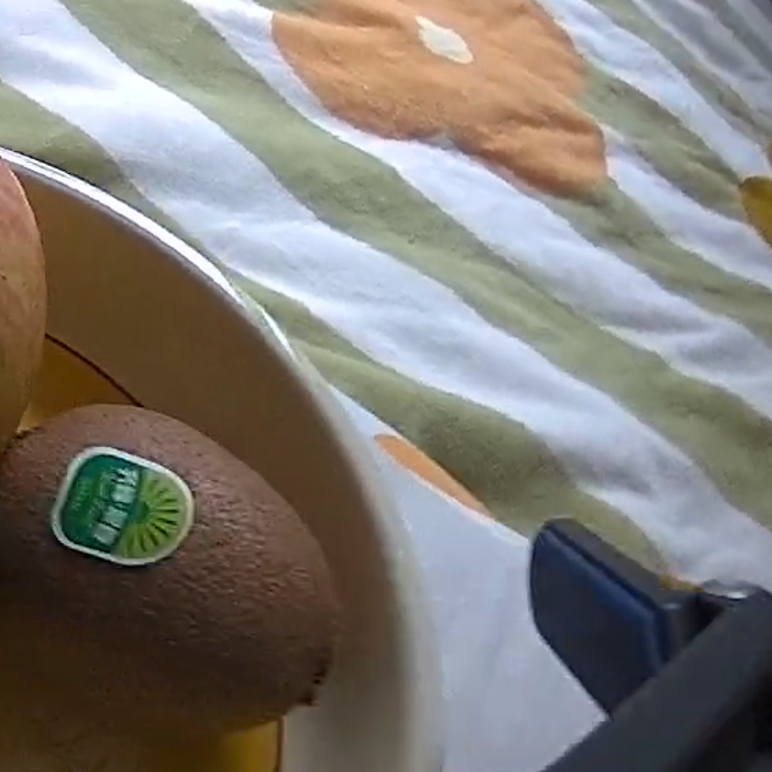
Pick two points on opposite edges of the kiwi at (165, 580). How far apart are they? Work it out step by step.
Physical size ≈ 6.2 cm
Opposite edges: (9, 449), (310, 702)
Size in the image = √((310 - 9)² + (702 - 449)²) = 393 px
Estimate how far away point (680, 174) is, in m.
0.723
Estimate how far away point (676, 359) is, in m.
0.578
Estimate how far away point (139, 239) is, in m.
0.203
